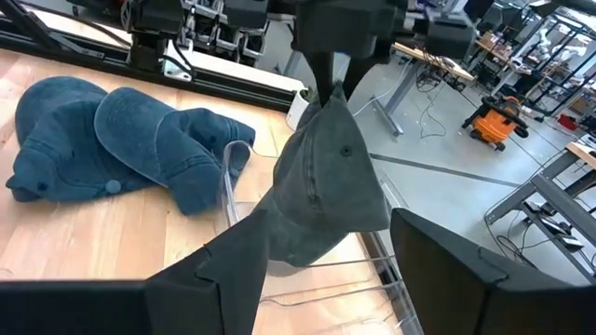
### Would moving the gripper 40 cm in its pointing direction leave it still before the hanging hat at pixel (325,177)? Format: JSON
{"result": false}

